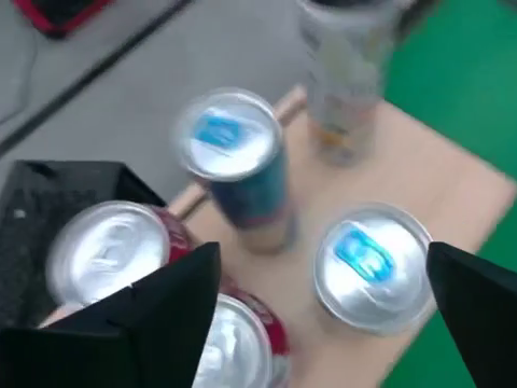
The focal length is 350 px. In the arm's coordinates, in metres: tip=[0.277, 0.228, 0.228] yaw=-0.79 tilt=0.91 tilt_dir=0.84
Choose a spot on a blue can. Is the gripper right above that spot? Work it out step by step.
Blue can: pixel (373, 271)
Where the gripper would land: (325, 290)
Gap right in the image ≈ 0.019 m
Gap up in the image ≈ 0.006 m
Image right, in the arm's axes = (cos(yaw), sin(yaw)) = (cos(-0.79), sin(-0.79)) = (0.704, -0.710)
Image up, in the arm's axes = (-sin(yaw), cos(yaw)) = (0.710, 0.704)
Move = gap right × image right + gap up × image up = 0.019 × (0.704, -0.710) + 0.006 × (0.710, 0.704) = (0.018, -0.009) m
Goal = tip + move = (0.277, 0.228) + (0.018, -0.009) = (0.295, 0.219) m
Distance to move = √(0.018² + (-0.009)²) = 0.02012 m
Lined up (within 0.02 m)? 0.02012 ≥ 0.02, so no
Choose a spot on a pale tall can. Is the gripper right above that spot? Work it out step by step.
Pale tall can: pixel (343, 75)
Where the gripper would land: (325, 290)
Gap right in the image ≈ 0.016 m
Gap up in the image ≈ 0.127 m
Image right, in the arm's axes = (cos(yaw), sin(yaw)) = (cos(-0.79), sin(-0.79)) = (0.704, -0.710)
Image up, in the arm's axes = (-sin(yaw), cos(yaw)) = (0.710, 0.704)
Move = gap right × image right + gap up × image up = 0.016 × (0.704, -0.710) + 0.127 × (0.710, 0.704) = (0.101, 0.078) m
Goal = tip + move = (0.277, 0.228) + (0.101, 0.078) = (0.378, 0.306) m
Distance to move = √(0.101² + 0.078²) = 0.128 m
Lined up (within 0.02 m)? 0.128 ≥ 0.02, so no
